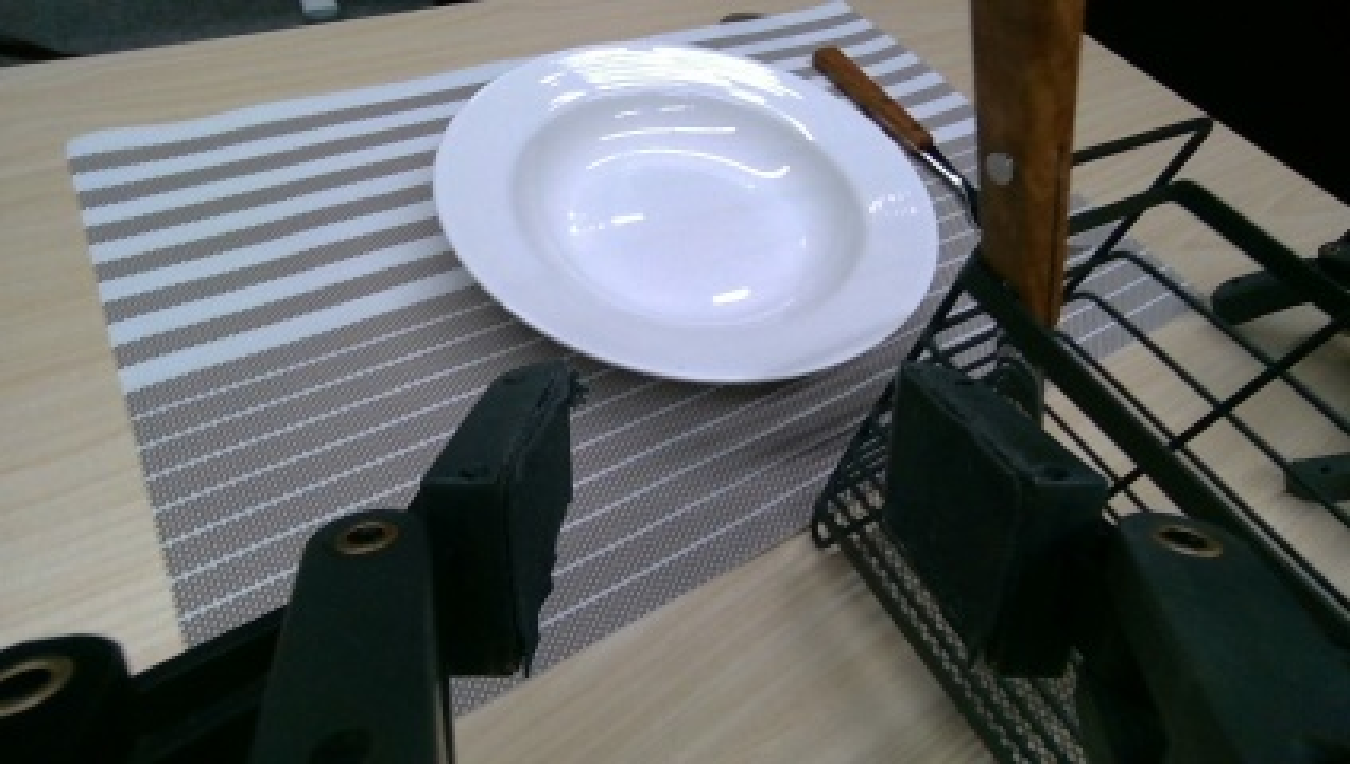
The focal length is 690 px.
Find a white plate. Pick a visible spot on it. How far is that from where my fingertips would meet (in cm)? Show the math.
Where the fingertips would meet: pixel (734, 428), depth ≈ 11.4 cm
White plate: pixel (686, 211), depth ≈ 31.9 cm
Forward = object depth - fingertip depth = 31.9 - 11.4 = 20.5 cm
Right of the fingertips ≈ -0.5 cm
Down from the fingertips ≈ -8.6 cm
Straight-line distance = √(forward² + right² + down²) = √(20.5² + (-0.5)² + (-8.6)²) = 22.2 cm
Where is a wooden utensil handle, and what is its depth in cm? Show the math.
Position in the image: (1030, 30)
Edge pixels: (982, 162), (1071, 162)
Span in the image = 1071 - 982 = 89 px
Actual span ≈ 1.4 cm
Depth = focal length · actual span / span in the image = 690 · 1.4 / 89 = 10.9 cm
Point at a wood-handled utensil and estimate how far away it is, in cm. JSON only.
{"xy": [832, 62], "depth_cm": 41.0}
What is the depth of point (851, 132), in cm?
33.1
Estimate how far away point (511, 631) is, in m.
0.08
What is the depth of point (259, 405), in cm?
24.2
